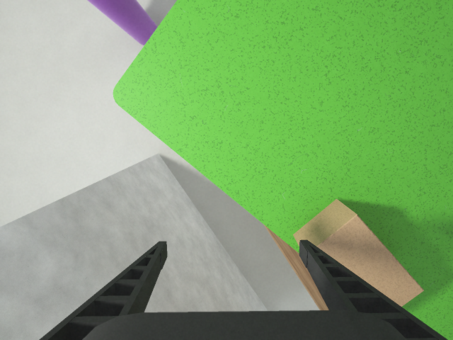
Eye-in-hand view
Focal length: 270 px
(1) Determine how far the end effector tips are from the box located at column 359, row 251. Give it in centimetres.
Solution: Approximately 12.9 cm
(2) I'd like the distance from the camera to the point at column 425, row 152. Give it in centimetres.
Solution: Approximately 26.1 cm
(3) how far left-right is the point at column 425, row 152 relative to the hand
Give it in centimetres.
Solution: 19.3 cm to the right
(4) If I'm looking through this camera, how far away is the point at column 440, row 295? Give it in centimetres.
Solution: Approximately 29.0 cm
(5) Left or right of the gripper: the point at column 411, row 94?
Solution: Right
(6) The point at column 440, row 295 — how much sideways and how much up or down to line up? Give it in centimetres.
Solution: 23.0 cm to the right and 10.7 cm down
